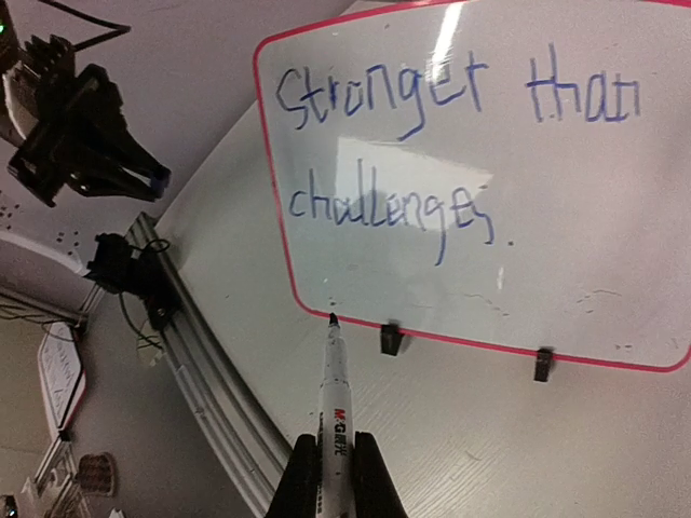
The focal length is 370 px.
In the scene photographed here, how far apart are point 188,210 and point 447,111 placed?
0.590m

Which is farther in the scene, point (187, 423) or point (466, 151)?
point (187, 423)

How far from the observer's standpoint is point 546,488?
26.7cm

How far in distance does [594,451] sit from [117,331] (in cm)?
81.1

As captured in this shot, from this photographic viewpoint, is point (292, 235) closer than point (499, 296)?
No

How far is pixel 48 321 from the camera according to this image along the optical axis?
69.7cm

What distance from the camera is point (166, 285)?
2.057 ft

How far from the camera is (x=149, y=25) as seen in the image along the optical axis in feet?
1.762

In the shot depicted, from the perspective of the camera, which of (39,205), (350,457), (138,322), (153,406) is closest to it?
(350,457)

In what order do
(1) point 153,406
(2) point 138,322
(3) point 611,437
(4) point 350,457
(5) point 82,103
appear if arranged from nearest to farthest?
(4) point 350,457 → (5) point 82,103 → (3) point 611,437 → (1) point 153,406 → (2) point 138,322

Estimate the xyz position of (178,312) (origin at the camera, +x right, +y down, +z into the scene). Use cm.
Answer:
(-27.0, 9.0, 58.9)

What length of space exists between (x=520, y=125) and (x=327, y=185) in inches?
7.08

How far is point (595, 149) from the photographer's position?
21.2 centimetres

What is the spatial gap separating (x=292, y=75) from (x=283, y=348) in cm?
32.8

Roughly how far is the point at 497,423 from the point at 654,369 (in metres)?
0.162

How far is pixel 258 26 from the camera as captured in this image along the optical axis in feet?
2.208

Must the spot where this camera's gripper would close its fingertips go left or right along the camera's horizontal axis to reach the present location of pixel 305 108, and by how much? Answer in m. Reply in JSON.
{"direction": "left", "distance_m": 0.032}

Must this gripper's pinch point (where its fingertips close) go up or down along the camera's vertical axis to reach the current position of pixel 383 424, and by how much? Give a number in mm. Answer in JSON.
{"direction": "down", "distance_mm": 126}

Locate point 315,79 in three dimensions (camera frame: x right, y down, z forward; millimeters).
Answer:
(-19, -158, 301)

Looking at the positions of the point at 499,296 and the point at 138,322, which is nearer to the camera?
the point at 499,296

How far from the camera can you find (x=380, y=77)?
0.272 m

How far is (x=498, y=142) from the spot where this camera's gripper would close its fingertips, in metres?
0.238

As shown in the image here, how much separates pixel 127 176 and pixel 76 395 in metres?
0.714

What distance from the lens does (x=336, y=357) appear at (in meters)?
0.117

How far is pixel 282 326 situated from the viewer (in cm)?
48.5

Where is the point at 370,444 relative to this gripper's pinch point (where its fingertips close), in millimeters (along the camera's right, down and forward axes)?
(6, -4, -7)

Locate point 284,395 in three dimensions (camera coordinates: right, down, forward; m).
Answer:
(-0.067, 0.172, 0.444)
